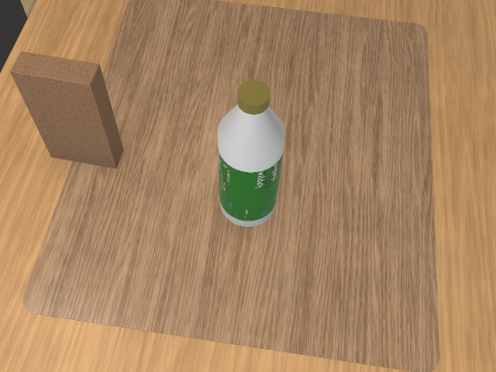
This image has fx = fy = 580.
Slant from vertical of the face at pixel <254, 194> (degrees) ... 0
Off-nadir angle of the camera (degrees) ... 30
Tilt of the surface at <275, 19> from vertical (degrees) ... 90
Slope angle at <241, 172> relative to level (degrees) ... 90
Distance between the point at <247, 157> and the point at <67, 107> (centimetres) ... 21.1
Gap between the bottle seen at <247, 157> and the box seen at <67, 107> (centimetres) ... 13.4
